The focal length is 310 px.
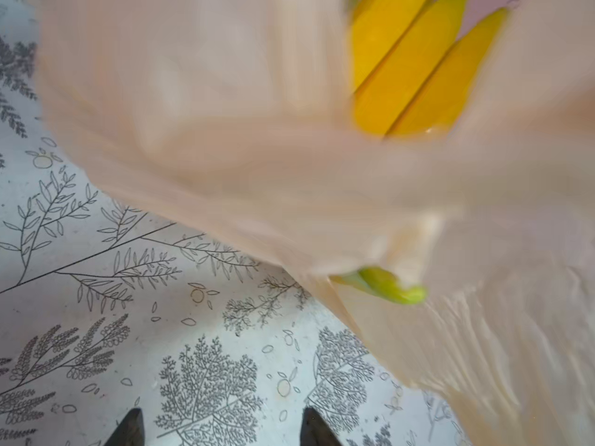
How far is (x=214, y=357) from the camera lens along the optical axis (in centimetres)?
15.8

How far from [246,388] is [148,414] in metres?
0.054

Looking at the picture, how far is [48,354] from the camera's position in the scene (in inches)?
4.37

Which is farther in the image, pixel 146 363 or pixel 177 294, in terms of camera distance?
pixel 177 294

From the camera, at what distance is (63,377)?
0.368ft

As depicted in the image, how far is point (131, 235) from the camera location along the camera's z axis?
0.487 ft

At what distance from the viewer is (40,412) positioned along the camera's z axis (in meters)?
0.103

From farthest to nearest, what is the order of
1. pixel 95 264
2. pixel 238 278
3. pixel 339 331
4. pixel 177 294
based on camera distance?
1. pixel 339 331
2. pixel 238 278
3. pixel 177 294
4. pixel 95 264

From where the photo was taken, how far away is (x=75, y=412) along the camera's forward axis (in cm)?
11.1

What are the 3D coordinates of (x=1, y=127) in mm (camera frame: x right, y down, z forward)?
(-139, -43, 123)

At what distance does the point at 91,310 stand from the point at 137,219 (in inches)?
1.91

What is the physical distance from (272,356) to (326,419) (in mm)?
51

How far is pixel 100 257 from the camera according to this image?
0.136m

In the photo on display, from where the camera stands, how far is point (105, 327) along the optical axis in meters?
0.128

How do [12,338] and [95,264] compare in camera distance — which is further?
[95,264]

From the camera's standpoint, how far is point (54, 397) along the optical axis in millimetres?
108

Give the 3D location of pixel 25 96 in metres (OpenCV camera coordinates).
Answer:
(-0.135, -0.060, 0.134)

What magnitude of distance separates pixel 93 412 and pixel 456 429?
26.8cm

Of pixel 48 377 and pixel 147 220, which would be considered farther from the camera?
pixel 147 220

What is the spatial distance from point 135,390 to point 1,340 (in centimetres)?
6.0

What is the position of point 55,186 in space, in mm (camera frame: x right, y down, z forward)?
(-117, -17, 131)

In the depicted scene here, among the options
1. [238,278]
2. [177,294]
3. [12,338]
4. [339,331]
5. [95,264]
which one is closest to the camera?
[12,338]

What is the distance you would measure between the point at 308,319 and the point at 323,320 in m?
0.013
